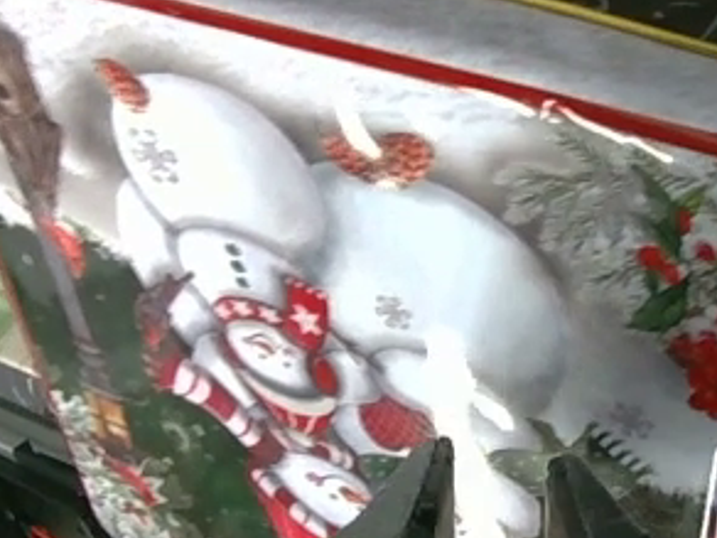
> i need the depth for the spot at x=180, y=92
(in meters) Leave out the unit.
0.154
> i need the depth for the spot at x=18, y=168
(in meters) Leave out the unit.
0.197
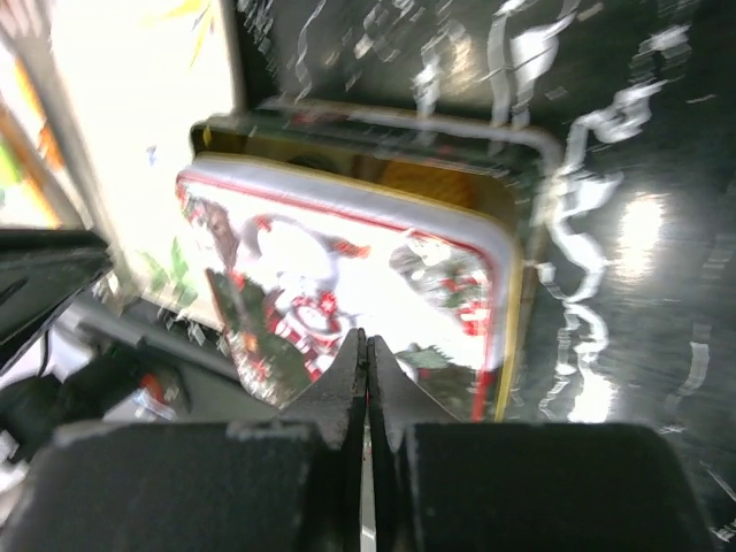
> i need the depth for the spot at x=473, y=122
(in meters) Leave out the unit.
0.203
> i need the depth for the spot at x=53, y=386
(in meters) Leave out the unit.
0.462
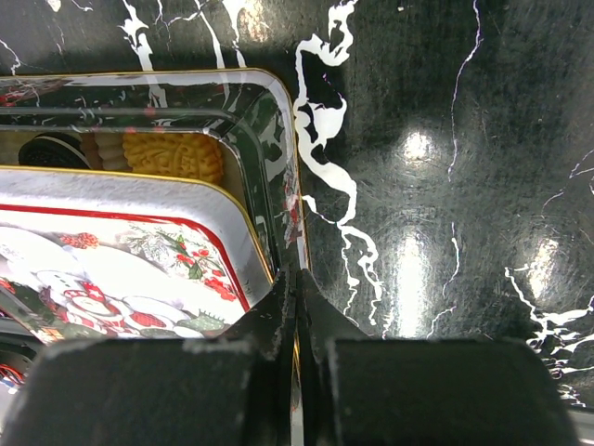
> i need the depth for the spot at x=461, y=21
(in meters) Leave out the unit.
0.120
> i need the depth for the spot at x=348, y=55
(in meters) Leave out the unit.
0.135
